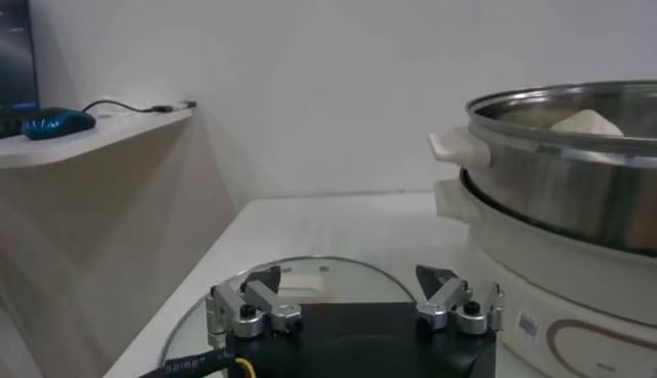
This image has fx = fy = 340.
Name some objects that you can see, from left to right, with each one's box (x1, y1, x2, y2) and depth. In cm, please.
white wall shelf: [0, 110, 192, 168], 39.6 cm
blue computer mouse: [23, 108, 96, 140], 45.0 cm
stainless steel steamer pot: [429, 81, 657, 257], 20.8 cm
white electric cooker: [435, 177, 657, 378], 24.6 cm

